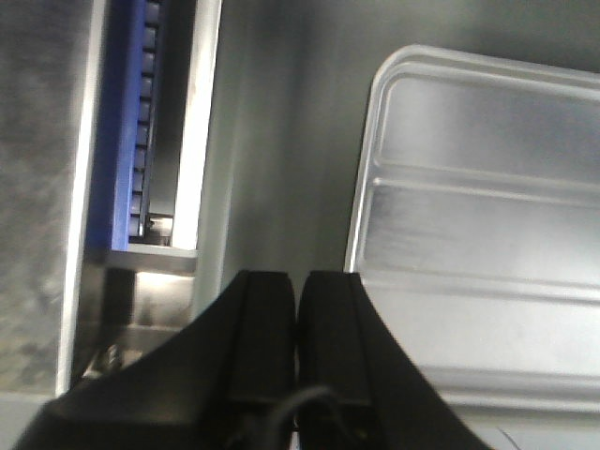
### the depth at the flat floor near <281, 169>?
20.1 centimeters.

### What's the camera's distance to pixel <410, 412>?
6.3 centimeters.

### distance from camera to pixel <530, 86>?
20.6 centimeters.

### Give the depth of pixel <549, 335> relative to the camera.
22.3 centimeters.

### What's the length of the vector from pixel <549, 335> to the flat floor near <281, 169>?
15.1 centimeters.

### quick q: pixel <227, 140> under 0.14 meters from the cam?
Nope.

